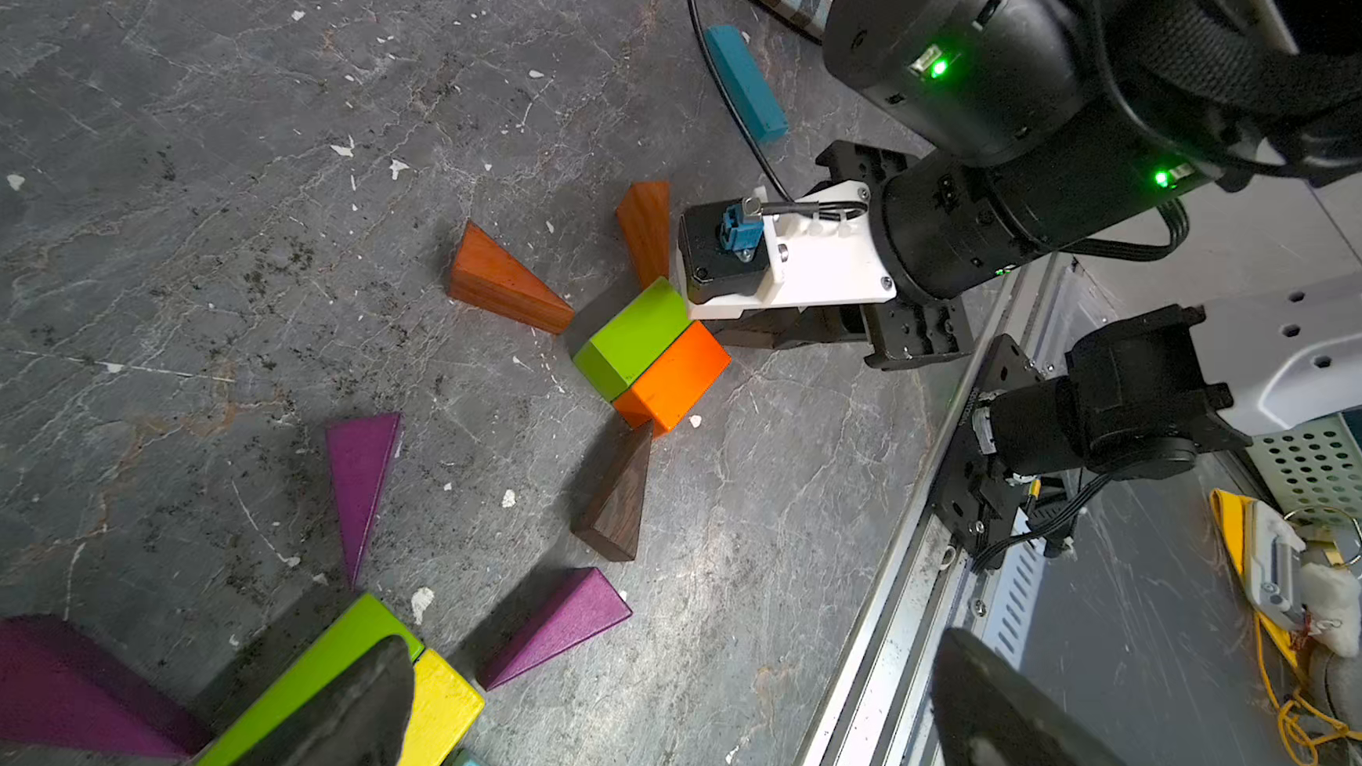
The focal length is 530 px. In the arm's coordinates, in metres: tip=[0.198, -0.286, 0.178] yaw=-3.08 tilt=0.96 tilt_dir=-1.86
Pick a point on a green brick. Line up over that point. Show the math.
Green brick: pixel (625, 348)
Going straight down, the gripper lands at: (520, 642)
Gap right in the picture ≈ 0.037 m
Gap up in the picture ≈ 0.125 m
Picture right, in the arm's axes = (cos(yaw), sin(yaw)) = (cos(-3.08), sin(-3.08)) = (-0.998, -0.062)
Picture up, in the arm's axes = (-sin(yaw), cos(yaw)) = (0.062, -0.998)
Move = gap right · picture right + gap up · picture up = 0.037 · (-0.998, -0.062) + 0.125 · (0.062, -0.998) = (-0.029, -0.127) m
Target = tip + move = (0.198, -0.286) + (-0.029, -0.127) = (0.169, -0.413) m
Length of the move = √((-0.029)² + (-0.127)²) = 0.130 m
Lined up already (within 0.02 m)? 0.130 ≥ 0.02, so no
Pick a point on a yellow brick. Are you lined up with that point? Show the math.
Yellow brick: pixel (448, 703)
Going straight down, the gripper lands at: (520, 642)
Gap right in the picture ≈ -0.024 m
Gap up in the picture ≈ -0.019 m
Picture right, in the arm's axes = (cos(yaw), sin(yaw)) = (cos(-3.08), sin(-3.08)) = (-0.998, -0.062)
Picture up, in the arm's axes = (-sin(yaw), cos(yaw)) = (0.062, -0.998)
Move = gap right · picture right + gap up · picture up = -0.024 · (-0.998, -0.062) + (-0.019) · (0.062, -0.998) = (0.023, 0.020) m
Target = tip + move = (0.198, -0.286) + (0.023, 0.020) = (0.221, -0.266) m
Length of the move = √(0.023² + 0.020²) = 0.030 m
Lined up (within 0.02 m)? 0.030 ≥ 0.02, so no
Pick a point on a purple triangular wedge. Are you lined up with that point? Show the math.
Purple triangular wedge: pixel (583, 609)
Going straight down, the gripper lands at: (520, 642)
Gap right in the picture ≈ 0.024 m
Gap up in the picture ≈ 0.011 m
Picture right, in the arm's axes = (cos(yaw), sin(yaw)) = (cos(-3.08), sin(-3.08)) = (-0.998, -0.062)
Picture up, in the arm's axes = (-sin(yaw), cos(yaw)) = (0.062, -0.998)
Move = gap right · picture right + gap up · picture up = 0.024 · (-0.998, -0.062) + 0.011 · (0.062, -0.998) = (-0.023, -0.012) m
Target = tip + move = (0.198, -0.286) + (-0.023, -0.012) = (0.175, -0.298) m
Length of the move = √((-0.023)² + (-0.012)²) = 0.026 m
Lined up (within 0.02 m)? 0.026 ≥ 0.02, so no
